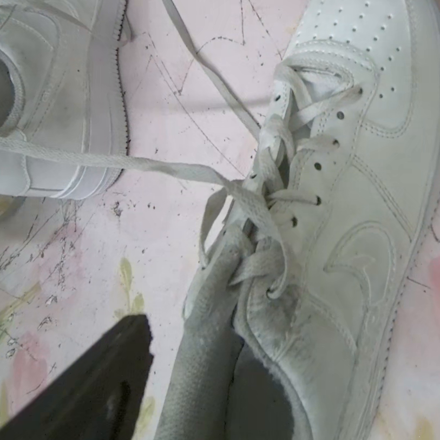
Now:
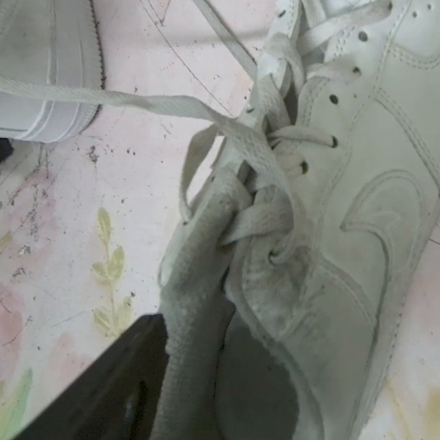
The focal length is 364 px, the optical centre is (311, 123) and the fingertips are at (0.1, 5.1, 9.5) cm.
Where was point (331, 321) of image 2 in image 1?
[316, 344]
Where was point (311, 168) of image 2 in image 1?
[299, 222]
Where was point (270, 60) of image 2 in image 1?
[268, 137]
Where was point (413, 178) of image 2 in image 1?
[384, 227]
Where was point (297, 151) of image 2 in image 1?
[288, 209]
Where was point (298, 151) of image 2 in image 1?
[289, 209]
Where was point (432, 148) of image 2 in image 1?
[400, 201]
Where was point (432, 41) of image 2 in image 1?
[396, 115]
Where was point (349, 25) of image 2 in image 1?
[329, 108]
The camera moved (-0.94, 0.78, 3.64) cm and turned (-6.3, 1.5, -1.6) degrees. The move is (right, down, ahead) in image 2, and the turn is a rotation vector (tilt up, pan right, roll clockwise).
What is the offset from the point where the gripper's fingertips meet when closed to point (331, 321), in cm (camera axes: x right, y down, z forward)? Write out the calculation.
In image 1: (316, 344)
Lens distortion: small
Corrected for the turn = (316, 344) rotated by (6.3, -1.5, 1.6) degrees = (301, 292)
Shift in x = 301 - 331 = -30 px
Pixels from centre = 301 - 311 = -10 px
Depth = (focal length * move right - pixels from centre * move ahead) / shift = (364 * (-0.94) - (-10) * 3.64) / (-30) = (-342.16 - (-36.4)) / (-30) = -305.76 / (-30) = 10.2 cm
Right of the camera ~ 0.5 cm
Down from the camera ~ 5.2 cm
From the fingertips = (right, down, depth) - fingertips = (0.5, 5.2, 10.2) - (0.1, 5.1, 9.5) = (0.4, 0.1, 0.7) cm
Between the fingers? maybe
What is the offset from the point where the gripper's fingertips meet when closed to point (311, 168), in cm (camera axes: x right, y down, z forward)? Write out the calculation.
In image 1: (299, 222)
Lens distortion: small
Corrected for the turn = (299, 222) rotated by (6.3, -1.5, 1.6) degrees = (288, 180)
Shift in x = 288 - 311 = -23 px
Pixels from centre = 288 - 311 = -23 px
Depth = (focal length * move right - pixels from centre * move ahead) / shift = (364 * (-0.94) - (-23) * 3.64) / (-23) = (-342.16 - (-83.72)) / (-23) = -258.44 / (-23) = 11.2 cm
Right of the camera = (x - centre x) * depth / focal length = (311 - 311) * 11.2 / 364 = 0.0 cm
Down from the camera = (y - centre y) * depth / focal length = (168 - 123) * 11.2 / 364 = 1.4 cm
From the fingertips = (right, down, depth) - fingertips = (0.0, 1.4, 11.2) - (0.1, 5.1, 9.5) = (-0.1, -3.7, 1.7) cm
Between the fingers? no
